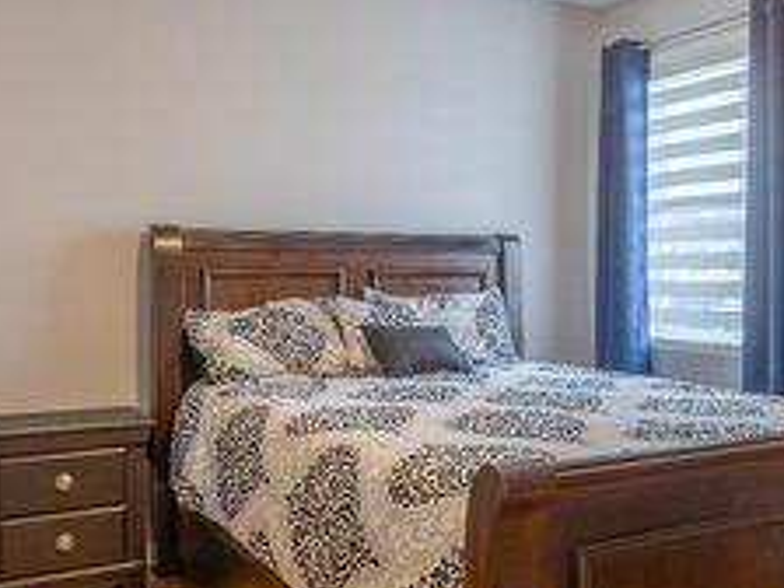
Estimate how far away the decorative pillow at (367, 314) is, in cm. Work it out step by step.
Edge pixels: (334, 321), (408, 321)
Physical span ≈ 27.6 cm
Span in pixels = 408 - 334 = 74 px
Focal length ≈ 890 px
Distance from the camera = focal length × physical span / span in pixels = 890 × 27.6 / 74 = 331.9 cm
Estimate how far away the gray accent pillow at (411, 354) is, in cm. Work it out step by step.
Edge pixels: (369, 352), (466, 352)
Physical span ≈ 35.0 cm
Span in pixels = 466 - 369 = 97 px
Distance from the camera = focal length × physical span / span in pixels = 890 × 35.0 / 97 = 321.1 cm
